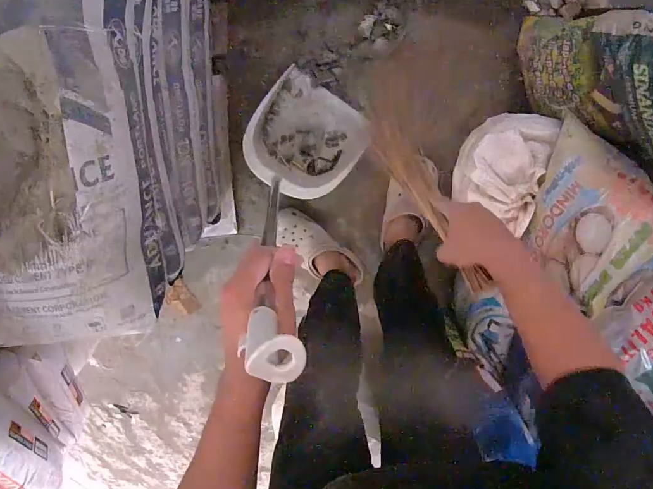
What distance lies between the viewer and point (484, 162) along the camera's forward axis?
2.309 ft

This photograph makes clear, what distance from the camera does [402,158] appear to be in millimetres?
918

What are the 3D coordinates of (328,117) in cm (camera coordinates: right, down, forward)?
(-0.6, -30.3, 89.9)

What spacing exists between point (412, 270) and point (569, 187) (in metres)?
0.43

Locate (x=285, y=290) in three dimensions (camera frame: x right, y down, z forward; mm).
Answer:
(-37, 39, 342)

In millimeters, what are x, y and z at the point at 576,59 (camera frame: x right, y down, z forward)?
(473, -404, 607)

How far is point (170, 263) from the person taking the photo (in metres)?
0.64

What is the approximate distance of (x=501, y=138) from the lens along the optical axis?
0.68 metres

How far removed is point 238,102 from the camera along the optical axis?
36.13 inches

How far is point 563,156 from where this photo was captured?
0.62 m

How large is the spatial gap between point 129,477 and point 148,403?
856 millimetres

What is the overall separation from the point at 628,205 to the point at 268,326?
0.61 meters

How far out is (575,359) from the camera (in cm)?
60.0

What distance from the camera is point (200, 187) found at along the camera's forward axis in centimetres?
75.4

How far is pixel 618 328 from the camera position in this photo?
1.743 feet
